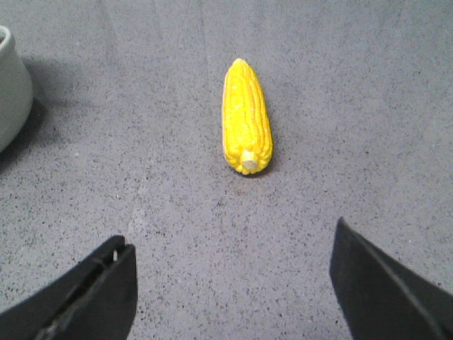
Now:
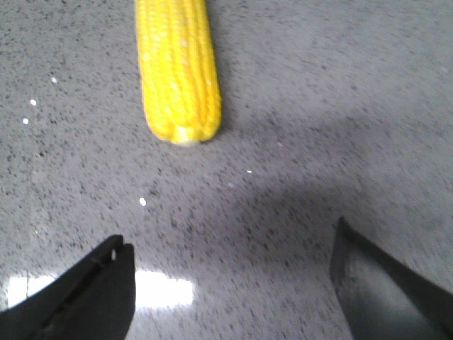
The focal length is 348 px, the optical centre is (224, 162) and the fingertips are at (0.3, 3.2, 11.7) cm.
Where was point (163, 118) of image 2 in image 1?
[236, 143]
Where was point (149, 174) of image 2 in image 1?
[218, 193]
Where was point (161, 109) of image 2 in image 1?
[235, 138]
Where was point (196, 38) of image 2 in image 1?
[259, 108]
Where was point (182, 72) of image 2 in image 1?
[250, 120]
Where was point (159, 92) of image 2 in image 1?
[235, 130]
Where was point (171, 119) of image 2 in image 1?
[241, 144]
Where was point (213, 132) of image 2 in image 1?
[267, 161]
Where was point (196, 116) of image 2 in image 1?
[257, 142]
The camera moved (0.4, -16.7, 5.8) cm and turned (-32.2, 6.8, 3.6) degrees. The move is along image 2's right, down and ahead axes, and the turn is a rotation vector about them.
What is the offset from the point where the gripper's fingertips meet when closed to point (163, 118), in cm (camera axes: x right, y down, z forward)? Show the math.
In image 1: (236, 143)
Lens distortion: small
Corrected for the turn = (236, 143) rotated by (32.2, -6.8, -3.6) degrees = (183, -85)
Disparity in y = -85 - 118 = -203 px
Pixels from centre = -85 - 162 = -247 px
Depth = (focal length * move down - pixels from centre * move ahead) / disparity = (348 * (-16.7) - (-247) * 5.8) / (-203) = (-5811.6 - (-1432.6)) / (-203) = -4379 / (-203) = 21.6 cm
Right of the camera = (x - centre x) * depth / focal length = (163 - 224) * 21.6 / 348 = -3.8 cm
Down from the camera = (y - centre y) * depth / focal length = (118 - 162) * 21.6 / 348 = -2.7 cm
From the fingertips = (right, down, depth) - fingertips = (-3.8, -2.7, 21.6) - (0.3, 3.2, 11.7) = (-4.1, -5.9, 9.9) cm
Between the fingers? no
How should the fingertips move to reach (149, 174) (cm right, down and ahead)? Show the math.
In image 1: (218, 193)
Lens distortion: small
Corrected for the turn = (218, 193) rotated by (32.2, -6.8, -3.6) degrees = (167, -15)
Disparity in y = -15 - 174 = -189 px
Pixels from centre = -15 - 162 = -177 px
Depth = (focal length * move down - pixels from centre * move ahead) / disparity = (348 * (-16.7) - (-177) * 5.8) / (-189) = (-5811.6 - (-1026.6)) / (-189) = -4785 / (-189) = 25.3 cm
Right of the camera = (x - centre x) * depth / focal length = (149 - 224) * 25.3 / 348 = -5.5 cm
Down from the camera = (y - centre y) * depth / focal length = (174 - 162) * 25.3 / 348 = 0.9 cm
From the fingertips = (right, down, depth) - fingertips = (-5.5, 0.9, 25.3) - (0.3, 3.2, 11.7) = (-5.8, -2.3, 13.6) cm
Between the fingers? no
